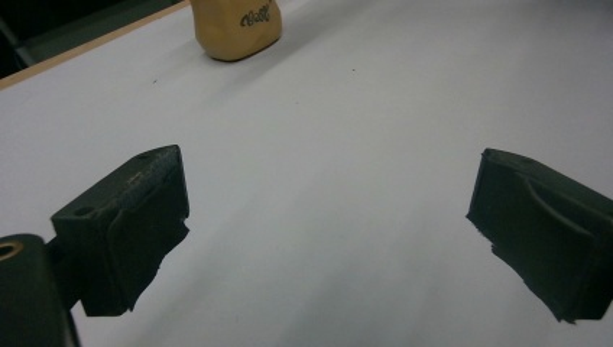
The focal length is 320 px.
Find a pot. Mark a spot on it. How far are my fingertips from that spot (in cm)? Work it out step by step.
Where the fingertips would meet: pixel (334, 179), depth: about 11.2 cm
Pot: pixel (236, 26), depth: about 27.2 cm
Ahead = object depth - fingertip depth = 27.2 - 11.2 = 16.0 cm
Right of the fingertips: about -7.1 cm
Down from the fingertips: about -13.0 cm
Distance = sqrt(ahead^2 + right^2 + down^2) = sqrt(16.0^2 + (-7.1)^2 + (-13.0)^2) = 21.8 cm
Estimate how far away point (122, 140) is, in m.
0.23
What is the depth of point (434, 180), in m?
0.17
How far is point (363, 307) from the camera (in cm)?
12.9
